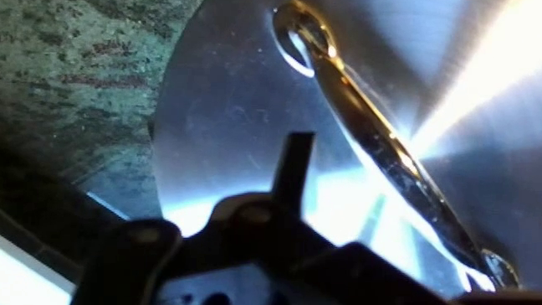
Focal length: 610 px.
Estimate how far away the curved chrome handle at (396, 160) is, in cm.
22.2
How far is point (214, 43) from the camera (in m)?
0.227
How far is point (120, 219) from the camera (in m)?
0.586
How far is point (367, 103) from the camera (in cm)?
21.4
